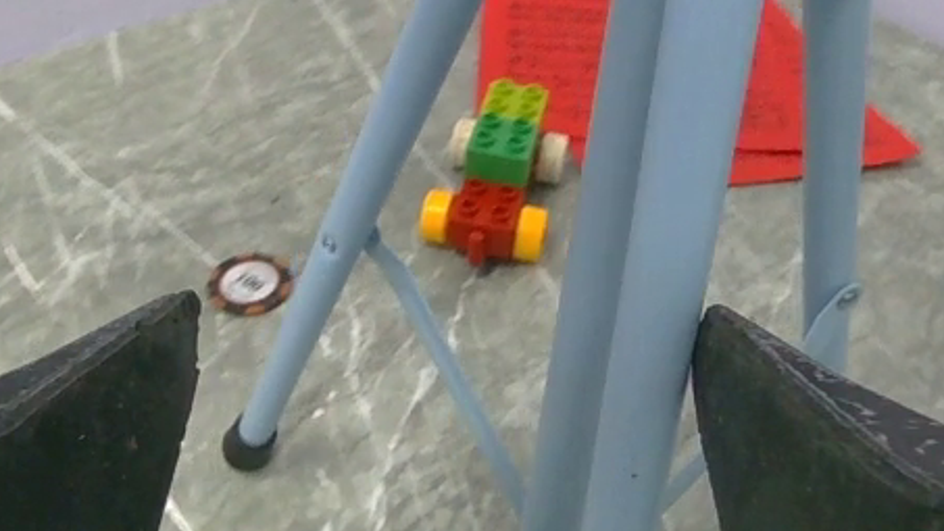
If you index the photo as a matrix with rows counted from the top, does the small toy car at (494, 178) sit in an earlier row than the poker chip at (249, 286)?
(A) yes
(B) no
Answer: A
If the small toy car at (494, 178) were slid straight toward the poker chip at (249, 286), would it move left or right across the image?
(A) right
(B) left
Answer: B
If a caption for this image read 'the small toy car at (494, 178) is on the left, the poker chip at (249, 286) is on the right', would the caption contain an error?
(A) no
(B) yes
Answer: B
Is the sign of range_to(the blue leg at (642, 336)) minus range_to(the small toy car at (494, 178)) negative or positive?
(A) positive
(B) negative
Answer: B
Would turning the camera left reduce the error in centring the blue leg at (642, 336)?
(A) no
(B) yes
Answer: A
